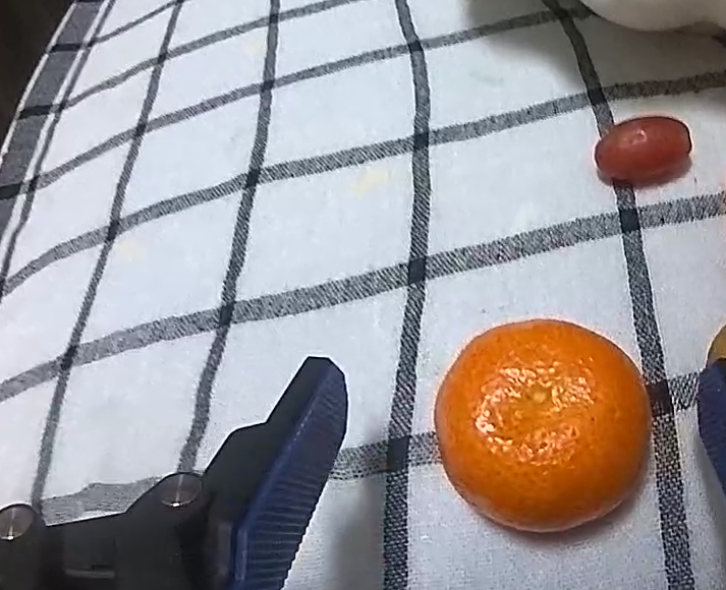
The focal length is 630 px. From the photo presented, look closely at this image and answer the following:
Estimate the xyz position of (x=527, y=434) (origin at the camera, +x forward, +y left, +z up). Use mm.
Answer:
(108, -29, -26)

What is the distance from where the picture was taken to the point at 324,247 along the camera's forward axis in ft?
0.628

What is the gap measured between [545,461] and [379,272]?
0.087m

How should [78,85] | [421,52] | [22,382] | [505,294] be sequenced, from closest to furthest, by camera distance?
[505,294]
[22,382]
[421,52]
[78,85]

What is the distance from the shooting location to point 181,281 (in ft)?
0.661

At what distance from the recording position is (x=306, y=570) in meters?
0.139

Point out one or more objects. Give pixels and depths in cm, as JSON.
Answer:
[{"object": "soft checked cloth", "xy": [173, 143], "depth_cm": 24.3}]

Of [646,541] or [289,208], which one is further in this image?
[289,208]

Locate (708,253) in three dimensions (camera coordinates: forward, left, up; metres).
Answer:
(0.149, -0.092, 0.009)

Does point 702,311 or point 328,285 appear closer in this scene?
point 702,311

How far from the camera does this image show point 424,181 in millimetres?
195

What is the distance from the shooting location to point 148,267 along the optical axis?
209 mm

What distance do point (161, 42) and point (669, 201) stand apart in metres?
0.256

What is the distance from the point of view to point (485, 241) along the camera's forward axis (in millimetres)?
175

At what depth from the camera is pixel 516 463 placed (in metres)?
0.108

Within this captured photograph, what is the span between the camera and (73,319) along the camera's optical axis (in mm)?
207

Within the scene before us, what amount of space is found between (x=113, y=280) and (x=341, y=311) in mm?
90

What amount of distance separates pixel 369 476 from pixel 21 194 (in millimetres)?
211
